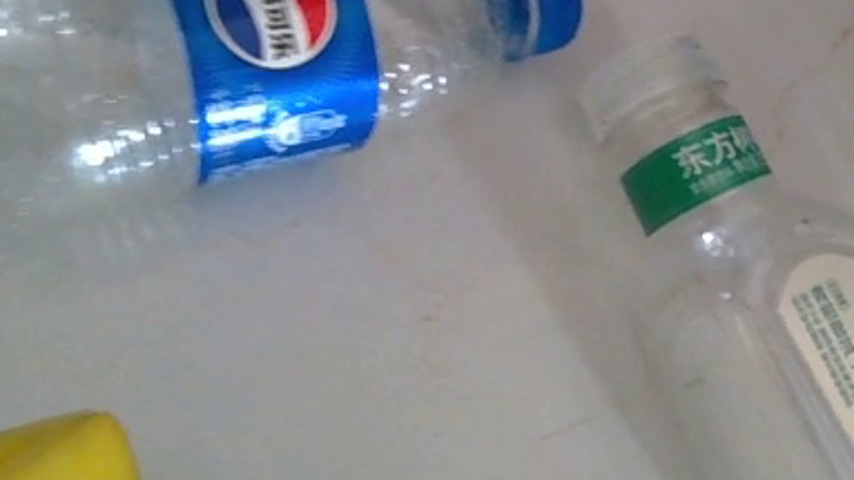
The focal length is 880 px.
If the blue Pepsi label at (270, 7) moves right, does it get farther from the gripper?
1: Yes 2: No
Answer: 2
In the camera view, which horizontal direction from the gripper is the small bottle at (790, 358) in?
1: right 2: left
Answer: 1
With the small bottle at (790, 358) as the goal, is the required motion of the blue-labelled bottle at (112, 74) to the left or to the right in the image?
1: left 2: right
Answer: 2
